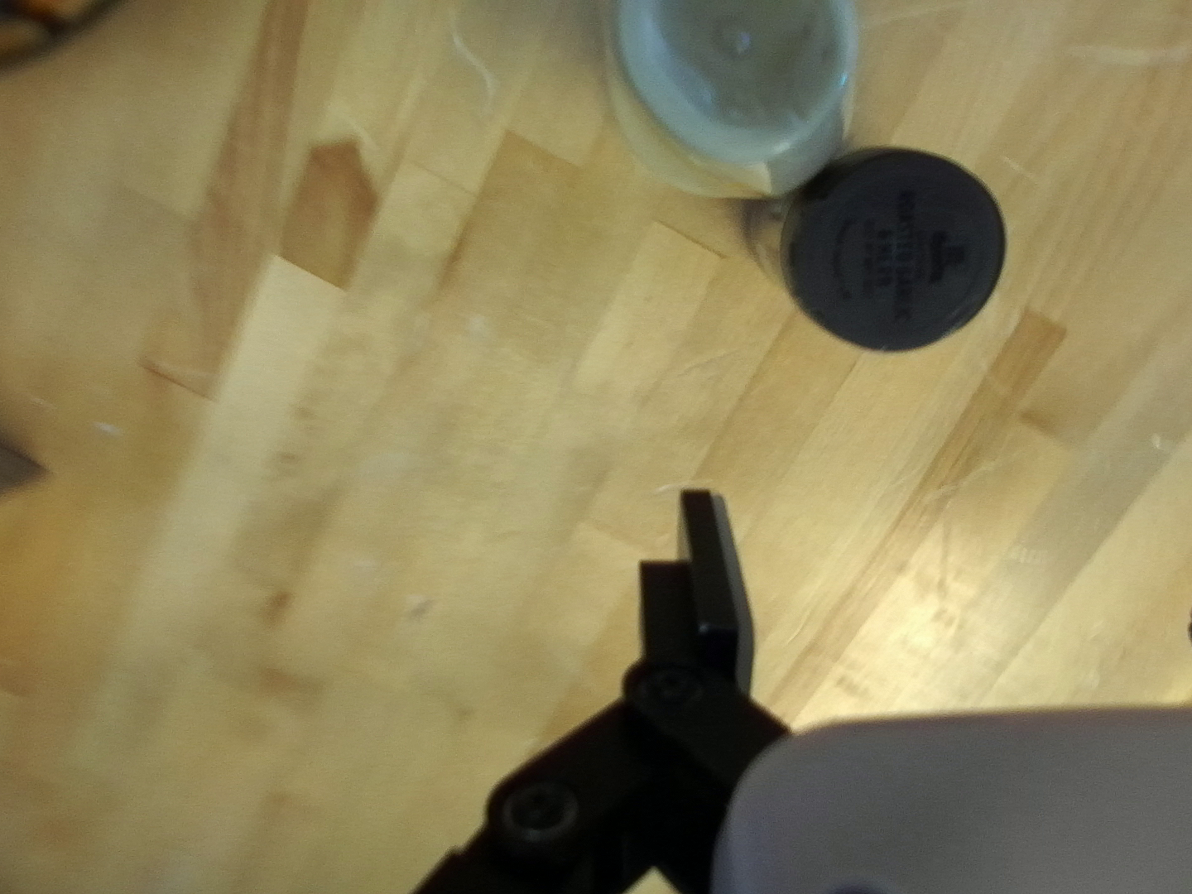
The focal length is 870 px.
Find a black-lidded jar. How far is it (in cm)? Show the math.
Position in the image: (881, 243)
Edge pixels: (796, 300), (990, 193)
Span in pixels = √((990 − 796)² + (300 − 193)²) = 222 px
Physical span ≈ 4.3 cm
Depth = focal length × physical span / span in pixels = 870 × 4.3 / 222 = 16.9 cm
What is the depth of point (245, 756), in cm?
36.3
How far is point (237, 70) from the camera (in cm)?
28.4
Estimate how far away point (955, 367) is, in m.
0.30
